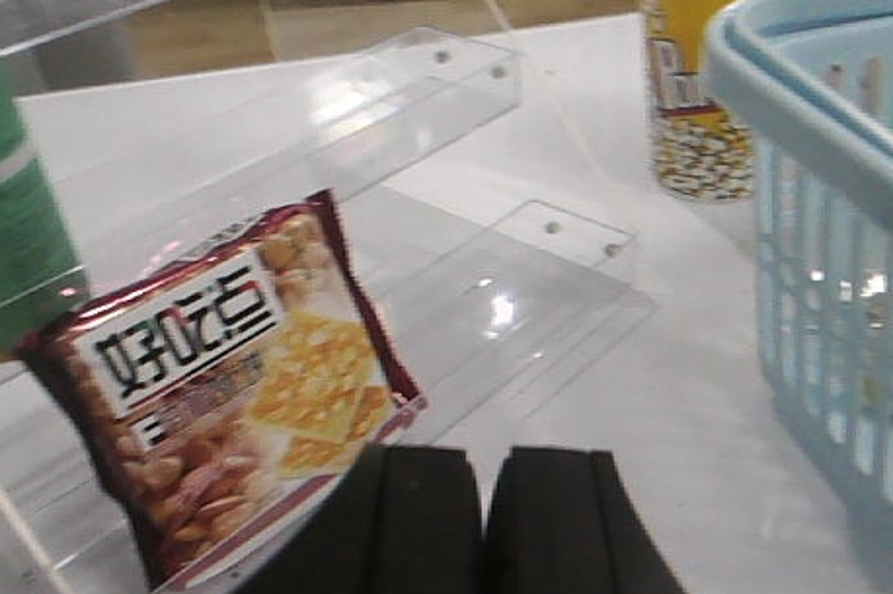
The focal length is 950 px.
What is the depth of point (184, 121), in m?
0.813
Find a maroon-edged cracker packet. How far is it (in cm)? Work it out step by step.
Position in the image: (225, 382)
Edge pixels: (96, 470), (375, 313)
Apparent span = sqrt((375 - 96)^2 + (470 - 313)^2) = 320 px
Physical span ≈ 13.6 cm
Depth = focal length * physical span / apparent span = 950 * 13.6 / 320 = 40.4 cm
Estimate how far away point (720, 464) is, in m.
0.444
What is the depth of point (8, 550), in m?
0.435
